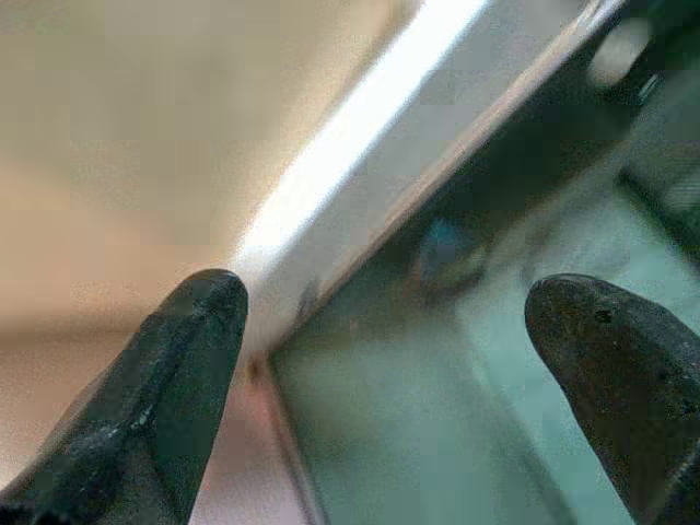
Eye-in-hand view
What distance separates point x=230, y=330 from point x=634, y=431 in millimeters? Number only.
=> 74
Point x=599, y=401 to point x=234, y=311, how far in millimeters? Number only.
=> 72
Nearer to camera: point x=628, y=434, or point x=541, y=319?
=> point x=628, y=434
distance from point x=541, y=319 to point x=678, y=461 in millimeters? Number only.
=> 38
